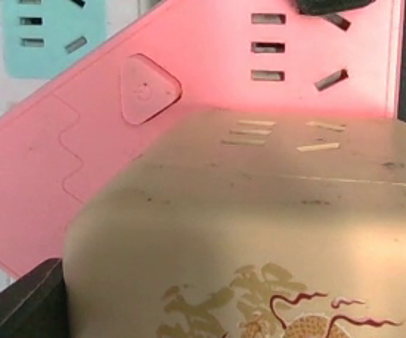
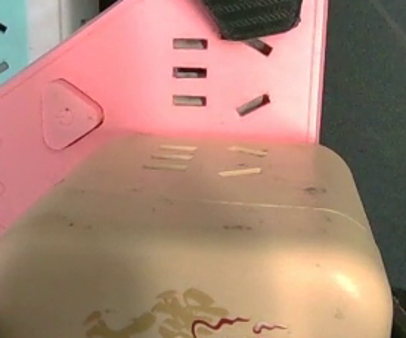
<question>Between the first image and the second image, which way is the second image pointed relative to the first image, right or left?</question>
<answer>Right</answer>
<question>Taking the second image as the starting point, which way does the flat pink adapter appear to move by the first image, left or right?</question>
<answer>Right</answer>
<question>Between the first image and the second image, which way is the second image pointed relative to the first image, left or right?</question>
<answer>Right</answer>
